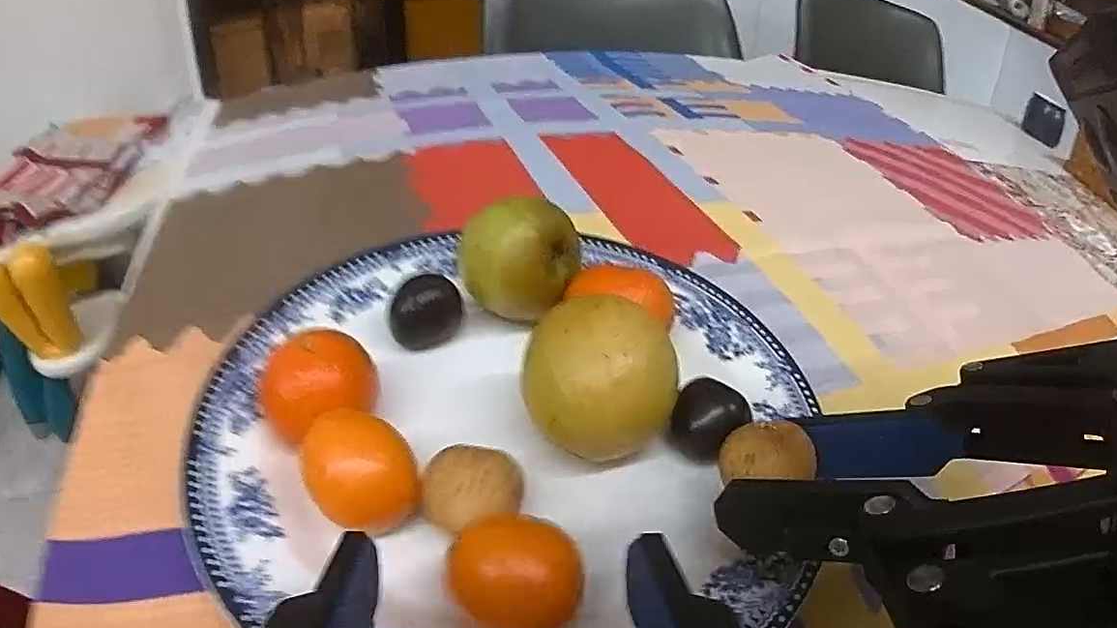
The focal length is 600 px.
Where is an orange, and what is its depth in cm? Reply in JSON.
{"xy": [514, 576], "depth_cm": 13.2}
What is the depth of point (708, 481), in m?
0.18
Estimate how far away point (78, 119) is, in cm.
114.1
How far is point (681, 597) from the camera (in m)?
0.09
